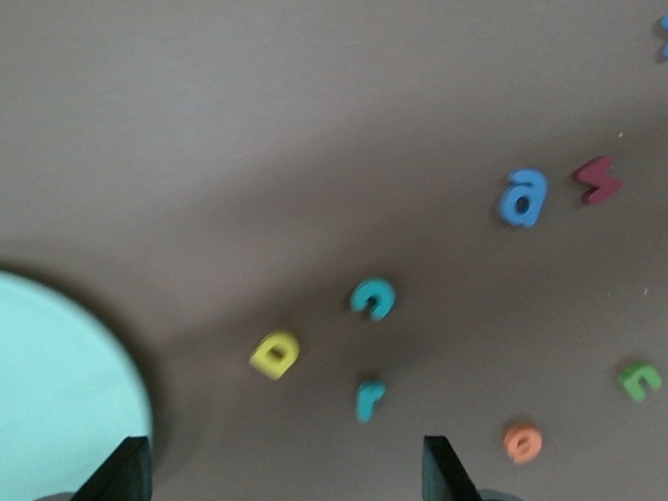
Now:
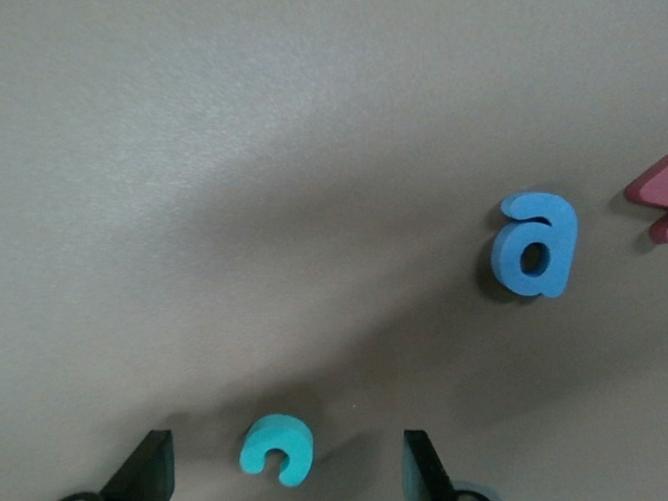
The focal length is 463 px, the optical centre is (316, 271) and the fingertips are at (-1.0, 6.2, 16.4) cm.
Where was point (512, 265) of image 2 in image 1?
[510, 208]
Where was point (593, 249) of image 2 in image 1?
[552, 203]
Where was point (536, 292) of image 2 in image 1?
[521, 222]
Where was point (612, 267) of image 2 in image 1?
[561, 213]
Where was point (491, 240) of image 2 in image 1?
[500, 194]
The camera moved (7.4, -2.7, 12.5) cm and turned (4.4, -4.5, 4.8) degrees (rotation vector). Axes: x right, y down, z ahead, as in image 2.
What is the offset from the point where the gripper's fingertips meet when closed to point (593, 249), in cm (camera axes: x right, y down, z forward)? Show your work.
In image 1: (552, 203)
Lens distortion: small
Without the rotation = (552, 203) rotated by (-4.4, 4.5, -4.8) degrees = (592, 215)
Disparity in y = 215 - 249 = -34 px
Pixels from centre = 215 - 271 = -56 px
Depth = (focal length · move down - pixels from centre · move ahead) / disparity = (463 · (-2.7) - (-56) · 12.5) / (-34) = (-1250.1 - (-700)) / (-34) = -550.1 / (-34) = 16.2 cm
Right of the camera = (x - centre x) · depth / focal length = (593 - 316) · 16.2 / 463 = 9.7 cm
Down from the camera = (y - centre y) · depth / focal length = (249 - 271) · 16.2 / 463 = -0.8 cm
From the fingertips = (right, down, depth) - fingertips = (9.7, -0.8, 16.2) - (-1.0, 6.2, 16.4) = (10.7, -7.0, -0.2) cm
If I closed now, would that point be between the fingertips? no
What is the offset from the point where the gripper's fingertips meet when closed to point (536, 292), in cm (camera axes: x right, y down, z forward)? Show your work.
In image 1: (521, 222)
Lens distortion: small
Without the rotation = (521, 222) rotated by (-4.4, 4.5, -4.8) degrees = (561, 237)
Disparity in y = 237 - 292 = -55 px
Pixels from centre = 237 - 271 = -34 px
Depth = (focal length · move down - pixels from centre · move ahead) / disparity = (463 · (-2.7) - (-34) · 12.5) / (-55) = (-1250.1 - (-425)) / (-55) = -825.1 / (-55) = 15.0 cm
Right of the camera = (x - centre x) · depth / focal length = (536 - 316) · 15.0 / 463 = 7.1 cm
Down from the camera = (y - centre y) · depth / focal length = (292 - 271) · 15.0 / 463 = 0.7 cm
From the fingertips = (right, down, depth) - fingertips = (7.1, 0.7, 15.0) - (-1.0, 6.2, 16.4) = (8.1, -5.5, -1.4) cm
If I closed now, would that point be between the fingertips? no
